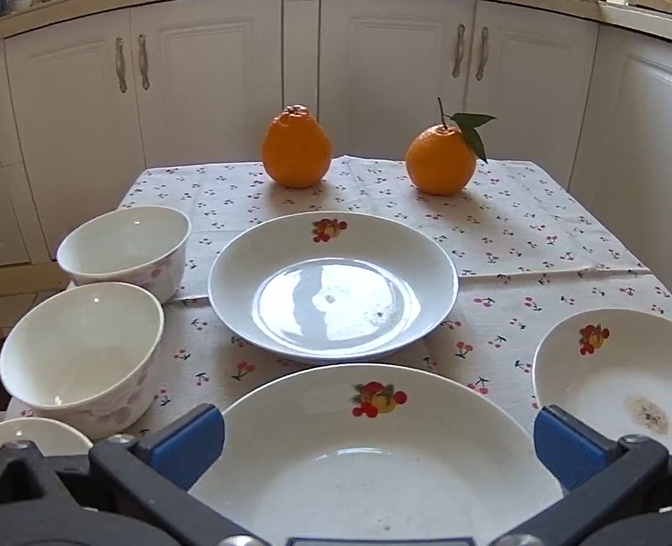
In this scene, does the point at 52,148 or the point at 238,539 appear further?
the point at 52,148

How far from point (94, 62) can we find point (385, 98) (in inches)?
29.02

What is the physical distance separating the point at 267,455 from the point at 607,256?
0.393 m

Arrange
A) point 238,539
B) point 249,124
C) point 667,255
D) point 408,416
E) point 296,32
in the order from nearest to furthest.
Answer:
point 238,539 < point 408,416 < point 667,255 < point 296,32 < point 249,124

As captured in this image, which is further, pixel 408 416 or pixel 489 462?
pixel 408 416

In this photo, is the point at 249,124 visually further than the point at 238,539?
Yes

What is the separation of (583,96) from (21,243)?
169.1 cm

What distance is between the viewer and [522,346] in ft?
1.061

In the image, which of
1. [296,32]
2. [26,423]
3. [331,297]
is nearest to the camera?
[26,423]

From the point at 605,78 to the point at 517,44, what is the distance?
0.845 feet

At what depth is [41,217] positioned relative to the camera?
118.0 cm

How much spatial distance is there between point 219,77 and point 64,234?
637 millimetres

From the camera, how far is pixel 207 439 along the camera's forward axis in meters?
0.119

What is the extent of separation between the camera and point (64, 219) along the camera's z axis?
119.7cm

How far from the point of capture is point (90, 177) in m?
1.143

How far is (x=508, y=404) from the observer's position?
0.277 meters

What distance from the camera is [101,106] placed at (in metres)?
1.045

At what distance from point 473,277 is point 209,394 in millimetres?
232

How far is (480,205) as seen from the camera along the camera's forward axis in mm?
518

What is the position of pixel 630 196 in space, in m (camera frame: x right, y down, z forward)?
(0.729, -0.203, 1.017)

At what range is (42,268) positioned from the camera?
1.267 meters

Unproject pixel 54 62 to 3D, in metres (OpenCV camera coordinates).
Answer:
(-0.714, -0.528, 0.956)

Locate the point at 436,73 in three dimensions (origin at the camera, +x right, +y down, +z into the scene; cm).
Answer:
(24.2, -50.1, 109.8)
